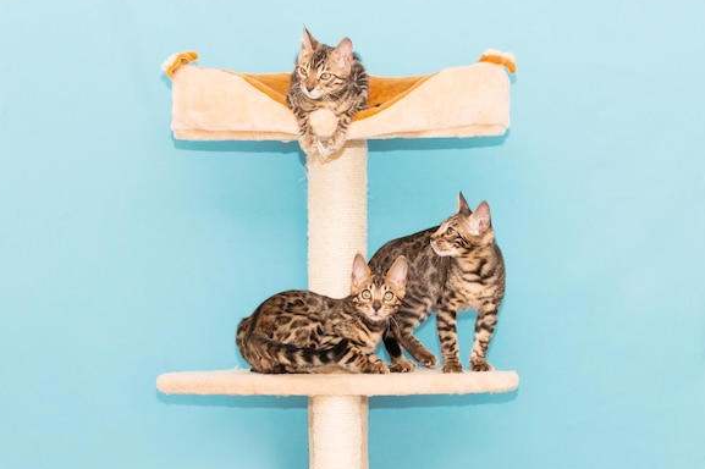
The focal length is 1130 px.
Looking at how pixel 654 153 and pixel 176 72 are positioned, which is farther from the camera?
pixel 654 153

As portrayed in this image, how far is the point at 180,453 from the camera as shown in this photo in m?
2.87

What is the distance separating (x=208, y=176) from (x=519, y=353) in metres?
0.92

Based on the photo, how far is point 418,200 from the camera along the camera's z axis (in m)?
2.91

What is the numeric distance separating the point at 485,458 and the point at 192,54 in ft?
4.18

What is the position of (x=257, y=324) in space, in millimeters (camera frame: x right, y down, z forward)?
(-201, 189, 2371)

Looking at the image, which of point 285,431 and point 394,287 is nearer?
point 394,287

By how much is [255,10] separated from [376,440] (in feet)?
3.77

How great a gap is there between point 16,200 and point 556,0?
1459 millimetres

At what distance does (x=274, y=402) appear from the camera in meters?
2.91

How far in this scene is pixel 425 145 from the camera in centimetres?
293

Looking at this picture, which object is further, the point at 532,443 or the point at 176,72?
the point at 532,443

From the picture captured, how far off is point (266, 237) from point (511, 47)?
2.60ft

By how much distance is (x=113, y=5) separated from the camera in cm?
285

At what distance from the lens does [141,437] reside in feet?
9.38

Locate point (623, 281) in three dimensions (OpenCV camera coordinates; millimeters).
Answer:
(690, 120, 2874)

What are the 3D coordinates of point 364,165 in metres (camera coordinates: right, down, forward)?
(0.03, -0.16, 2.58)

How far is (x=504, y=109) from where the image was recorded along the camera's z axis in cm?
234

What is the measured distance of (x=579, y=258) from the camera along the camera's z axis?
288 centimetres

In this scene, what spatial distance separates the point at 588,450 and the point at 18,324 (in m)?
1.48

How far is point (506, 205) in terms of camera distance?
2892mm
